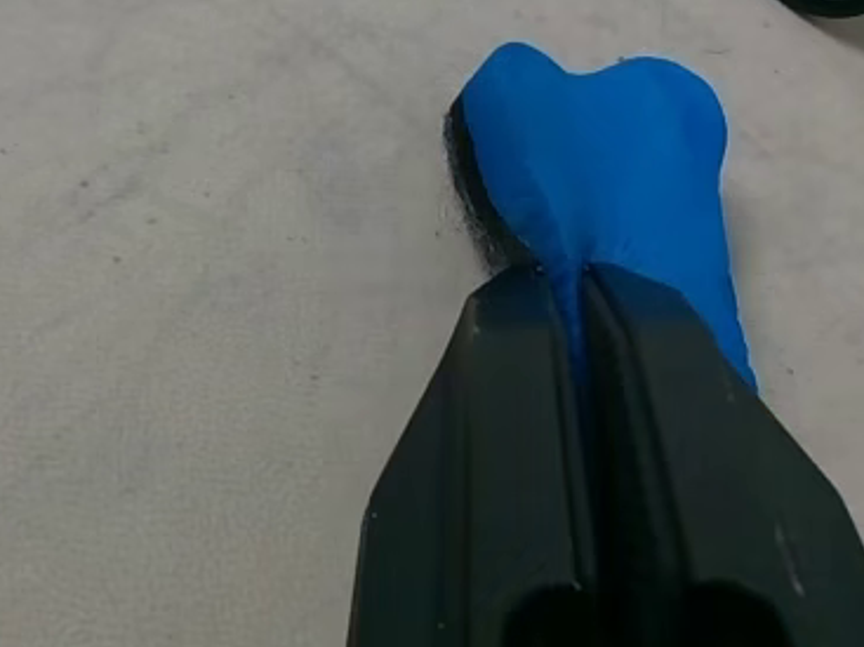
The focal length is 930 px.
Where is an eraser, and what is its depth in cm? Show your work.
Location: (603, 163)
Edges: (475, 233), (721, 204)
Size in pixels = sqrt((721 - 475)^2 + (233 - 204)^2) = 248 px
Real size ≈ 3.4 cm
Depth = focal length * real size / size in pixels = 930 * 3.4 / 248 = 12.8 cm
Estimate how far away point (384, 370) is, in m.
0.115
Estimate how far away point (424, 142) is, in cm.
13.7
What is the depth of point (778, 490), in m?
0.064
